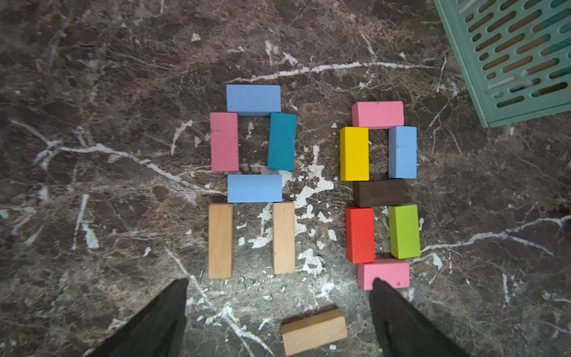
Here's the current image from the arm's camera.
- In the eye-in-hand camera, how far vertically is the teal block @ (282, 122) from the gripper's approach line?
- up by 0.04 metres
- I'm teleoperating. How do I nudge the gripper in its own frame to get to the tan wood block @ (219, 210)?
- left by 0.06 metres, down by 0.04 metres and forward by 0.12 metres
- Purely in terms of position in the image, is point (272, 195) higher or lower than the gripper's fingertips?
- higher
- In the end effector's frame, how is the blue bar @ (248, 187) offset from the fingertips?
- left by 0.03 metres, down by 0.02 metres and forward by 0.13 metres
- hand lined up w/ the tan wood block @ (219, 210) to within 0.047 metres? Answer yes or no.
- no
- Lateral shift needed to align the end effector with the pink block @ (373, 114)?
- right by 0.12 metres
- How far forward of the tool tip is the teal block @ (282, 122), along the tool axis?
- 0.17 metres
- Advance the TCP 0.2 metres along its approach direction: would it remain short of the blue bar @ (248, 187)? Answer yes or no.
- no
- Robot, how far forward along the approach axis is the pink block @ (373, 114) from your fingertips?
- 0.19 metres
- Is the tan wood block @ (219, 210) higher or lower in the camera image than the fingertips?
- higher
